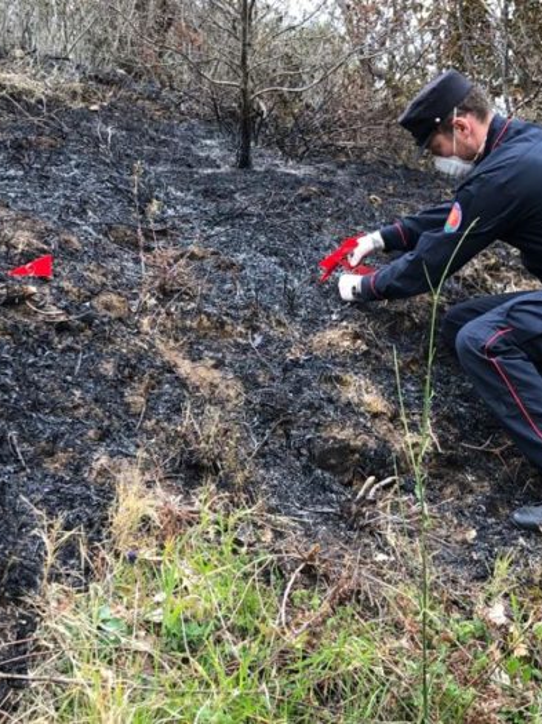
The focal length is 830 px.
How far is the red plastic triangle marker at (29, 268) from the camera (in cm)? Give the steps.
Edges: (9, 270), (53, 273)
Real span parallel to the image plane ≈ 17.2 cm
Apparent span = √((53 − 9)² + (273 − 270)²) = 44 px
Depth = focal length × real span ÷ apparent span = 830 × 17.2 ÷ 44 = 324.5 cm
